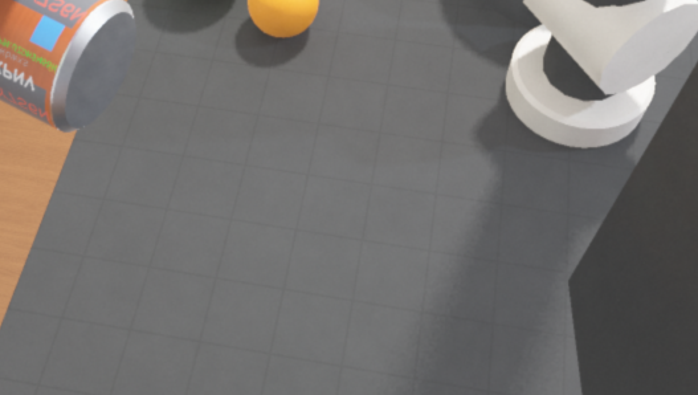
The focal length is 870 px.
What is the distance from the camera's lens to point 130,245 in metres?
0.688

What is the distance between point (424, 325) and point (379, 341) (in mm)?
37

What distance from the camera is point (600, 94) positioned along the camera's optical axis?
73.6cm

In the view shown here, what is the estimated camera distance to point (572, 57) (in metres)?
0.710

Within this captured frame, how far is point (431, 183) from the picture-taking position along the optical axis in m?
0.733

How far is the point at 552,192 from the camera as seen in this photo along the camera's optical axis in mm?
734

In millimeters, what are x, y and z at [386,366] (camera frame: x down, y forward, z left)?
(125, 646, -27)

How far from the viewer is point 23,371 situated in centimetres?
62.9

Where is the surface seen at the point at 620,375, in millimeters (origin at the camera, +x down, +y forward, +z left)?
(86, 427, -130)

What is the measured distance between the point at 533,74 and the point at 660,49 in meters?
0.109

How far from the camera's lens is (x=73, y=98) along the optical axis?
37.6cm

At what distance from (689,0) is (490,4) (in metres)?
0.224

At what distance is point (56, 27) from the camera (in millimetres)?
361

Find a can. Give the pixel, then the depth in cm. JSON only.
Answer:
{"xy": [15, 31], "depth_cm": 36.1}
